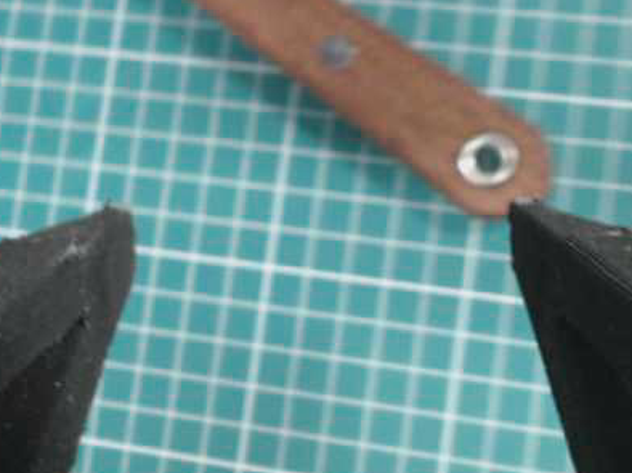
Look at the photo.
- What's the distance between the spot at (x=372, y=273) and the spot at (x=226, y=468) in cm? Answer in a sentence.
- The 3D distance between the spot at (x=372, y=273) and the spot at (x=226, y=468) comes to 6.0 centimeters.
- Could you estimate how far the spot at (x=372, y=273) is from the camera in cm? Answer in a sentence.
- The range from the camera to the spot at (x=372, y=273) is 25.0 centimeters.
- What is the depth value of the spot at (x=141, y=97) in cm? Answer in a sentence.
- The spot at (x=141, y=97) appears at a camera distance of 26.3 centimeters.
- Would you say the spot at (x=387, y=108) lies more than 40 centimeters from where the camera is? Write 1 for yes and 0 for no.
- 0
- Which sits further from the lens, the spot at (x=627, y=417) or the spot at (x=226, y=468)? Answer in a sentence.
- Between the spot at (x=627, y=417) and the spot at (x=226, y=468), the one that lies farther from the camera is the spot at (x=226, y=468).
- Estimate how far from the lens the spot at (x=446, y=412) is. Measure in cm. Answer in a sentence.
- The spot at (x=446, y=412) lies at roughly 24.5 centimeters from the camera.
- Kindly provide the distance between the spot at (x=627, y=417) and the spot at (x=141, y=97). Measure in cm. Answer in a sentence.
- As the crow flies, the spot at (x=627, y=417) to the spot at (x=141, y=97) is 16.9 centimeters.
